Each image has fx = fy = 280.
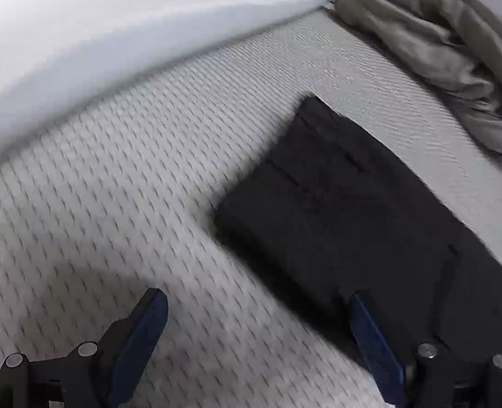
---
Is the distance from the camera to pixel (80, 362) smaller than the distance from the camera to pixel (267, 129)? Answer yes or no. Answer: Yes.
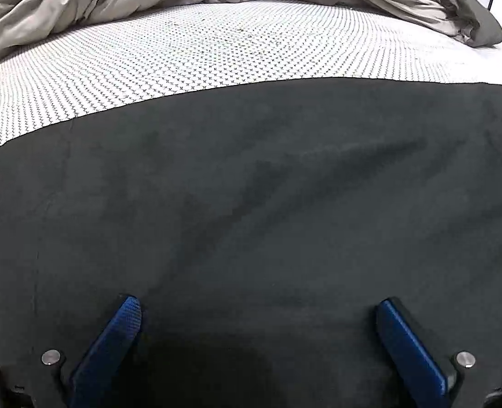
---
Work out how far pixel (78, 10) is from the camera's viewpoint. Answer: 406 millimeters from the camera.
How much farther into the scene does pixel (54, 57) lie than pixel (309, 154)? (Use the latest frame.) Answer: The gap is 171 millimeters.
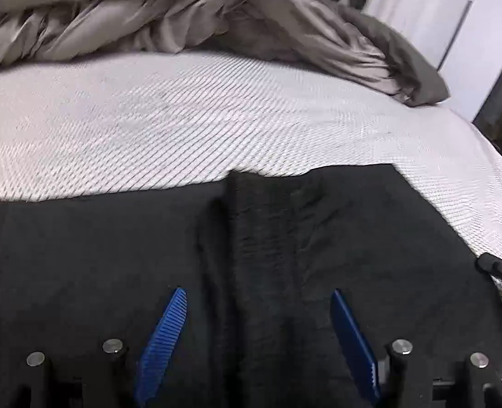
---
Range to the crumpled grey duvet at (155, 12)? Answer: Estimated at 463 millimeters.
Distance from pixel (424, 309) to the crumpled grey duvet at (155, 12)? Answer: approx 650 millimeters
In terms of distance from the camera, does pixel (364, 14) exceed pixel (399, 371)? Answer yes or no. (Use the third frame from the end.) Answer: Yes.
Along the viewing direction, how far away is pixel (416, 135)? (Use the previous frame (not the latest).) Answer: The depth is 207 millimeters.
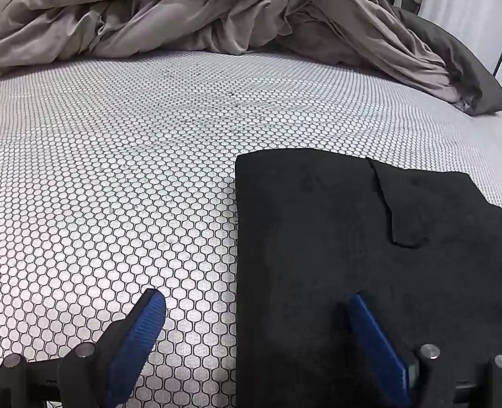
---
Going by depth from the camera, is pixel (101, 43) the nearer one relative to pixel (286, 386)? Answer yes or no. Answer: No.
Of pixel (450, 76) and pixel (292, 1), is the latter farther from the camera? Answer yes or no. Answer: No.
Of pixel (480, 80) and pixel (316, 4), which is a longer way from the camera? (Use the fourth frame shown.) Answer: Pixel (480, 80) is farther.
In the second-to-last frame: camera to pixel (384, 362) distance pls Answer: Somewhere near 64 millimeters.
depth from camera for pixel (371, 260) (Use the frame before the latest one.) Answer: Close to 226 millimeters.
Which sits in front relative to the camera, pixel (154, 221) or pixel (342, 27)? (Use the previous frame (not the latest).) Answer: Looks like pixel (154, 221).
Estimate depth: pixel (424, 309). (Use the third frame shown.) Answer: About 195 millimeters from the camera.
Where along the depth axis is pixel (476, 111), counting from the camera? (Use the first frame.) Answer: Pixel (476, 111) sits about 405 millimeters away.
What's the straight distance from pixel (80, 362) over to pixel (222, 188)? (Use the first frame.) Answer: The distance is about 143 millimeters.
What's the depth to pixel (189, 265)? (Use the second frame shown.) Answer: I'd estimate 131 millimeters.
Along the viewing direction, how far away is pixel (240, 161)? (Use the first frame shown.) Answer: Its depth is about 208 millimeters.
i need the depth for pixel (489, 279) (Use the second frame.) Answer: That's 123 millimeters.
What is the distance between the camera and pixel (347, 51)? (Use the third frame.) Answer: Pixel (347, 51) sits about 671 millimeters away.
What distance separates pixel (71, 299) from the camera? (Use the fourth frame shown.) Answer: About 142 millimeters from the camera.
